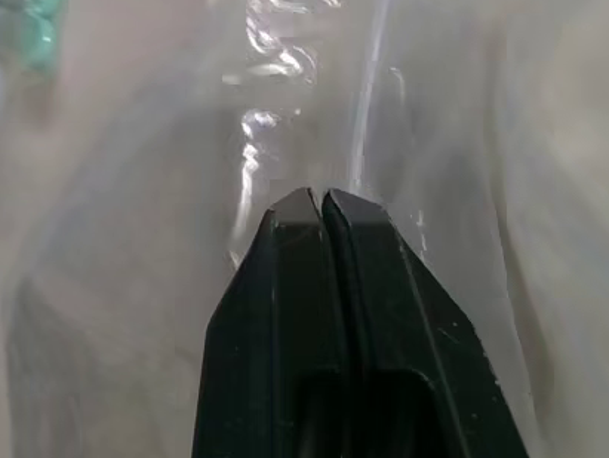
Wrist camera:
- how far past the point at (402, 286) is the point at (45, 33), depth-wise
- I'd say 30.1 cm.
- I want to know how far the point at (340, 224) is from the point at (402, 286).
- Around 1.4 cm, point to point.
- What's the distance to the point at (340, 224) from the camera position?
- That's 8.0 cm.
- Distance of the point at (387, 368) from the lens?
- It's about 6.2 cm away.
